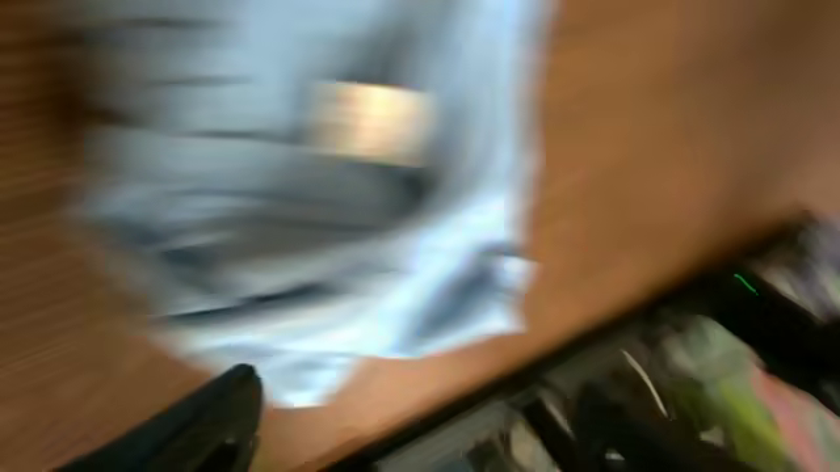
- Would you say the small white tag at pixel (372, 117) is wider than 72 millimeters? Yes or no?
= No
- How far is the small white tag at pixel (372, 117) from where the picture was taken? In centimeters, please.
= 18.7
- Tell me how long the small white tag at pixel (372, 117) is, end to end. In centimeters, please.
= 5.2
